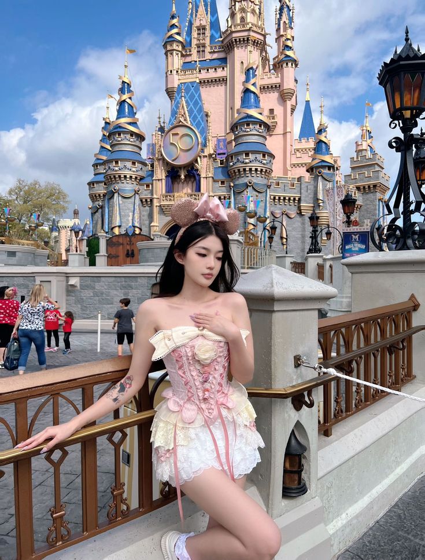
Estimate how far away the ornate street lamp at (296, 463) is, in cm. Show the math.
Endpoints: (293, 429), (293, 498)
Physical size ≈ 39.1 cm
Apparent size = 498 − 429 = 69 px
Focal length ≈ 390 px
Distance = focal length × physical size / apparent size = 390 × 39.1 / 69 = 221.0 cm
